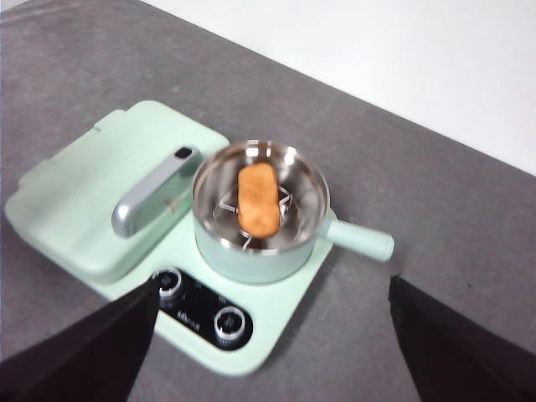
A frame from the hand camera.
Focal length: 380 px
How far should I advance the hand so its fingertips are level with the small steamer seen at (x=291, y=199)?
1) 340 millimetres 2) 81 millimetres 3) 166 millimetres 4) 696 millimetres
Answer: 1
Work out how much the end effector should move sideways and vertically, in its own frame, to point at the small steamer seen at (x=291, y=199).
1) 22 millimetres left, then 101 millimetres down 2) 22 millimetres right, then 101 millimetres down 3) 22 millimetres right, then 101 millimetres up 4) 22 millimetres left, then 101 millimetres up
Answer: 2
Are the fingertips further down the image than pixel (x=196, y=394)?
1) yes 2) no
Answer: 2
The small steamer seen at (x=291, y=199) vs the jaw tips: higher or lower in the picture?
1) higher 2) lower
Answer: 1
